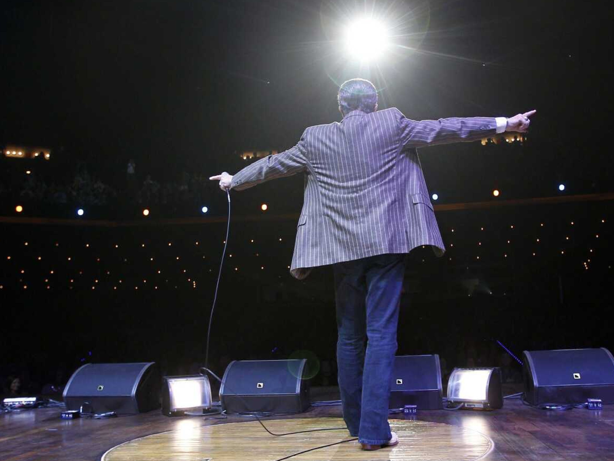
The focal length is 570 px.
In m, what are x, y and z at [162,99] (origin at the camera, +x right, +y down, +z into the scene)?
(-2.24, -2.02, 8.88)

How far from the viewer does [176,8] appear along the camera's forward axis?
21.4 feet

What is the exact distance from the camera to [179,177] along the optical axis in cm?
888

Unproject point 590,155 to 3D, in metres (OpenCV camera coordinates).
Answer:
(3.75, -0.99, 7.53)

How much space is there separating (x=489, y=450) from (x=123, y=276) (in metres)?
7.17

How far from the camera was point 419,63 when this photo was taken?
7.38 meters

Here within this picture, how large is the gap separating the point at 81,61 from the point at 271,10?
2.94 metres

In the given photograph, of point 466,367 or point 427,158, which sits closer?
point 466,367

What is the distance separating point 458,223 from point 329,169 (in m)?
6.13

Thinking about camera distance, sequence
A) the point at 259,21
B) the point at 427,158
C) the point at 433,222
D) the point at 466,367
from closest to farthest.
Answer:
the point at 433,222 → the point at 466,367 → the point at 259,21 → the point at 427,158

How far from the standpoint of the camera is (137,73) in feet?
26.4

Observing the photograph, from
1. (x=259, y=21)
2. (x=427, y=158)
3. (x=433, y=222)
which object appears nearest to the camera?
(x=433, y=222)

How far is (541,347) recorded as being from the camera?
709 cm

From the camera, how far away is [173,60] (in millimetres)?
7797

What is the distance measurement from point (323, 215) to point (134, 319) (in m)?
6.78

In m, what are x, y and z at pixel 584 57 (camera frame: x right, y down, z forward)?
(3.63, -2.27, 7.47)

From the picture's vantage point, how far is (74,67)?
7.81 metres

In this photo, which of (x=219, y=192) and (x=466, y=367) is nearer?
(x=466, y=367)

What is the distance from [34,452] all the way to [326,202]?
170 cm

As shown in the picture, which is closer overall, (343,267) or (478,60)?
(343,267)

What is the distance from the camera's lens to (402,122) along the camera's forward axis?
7.25 ft

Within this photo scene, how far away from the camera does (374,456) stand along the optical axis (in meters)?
1.96

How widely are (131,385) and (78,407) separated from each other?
41 centimetres
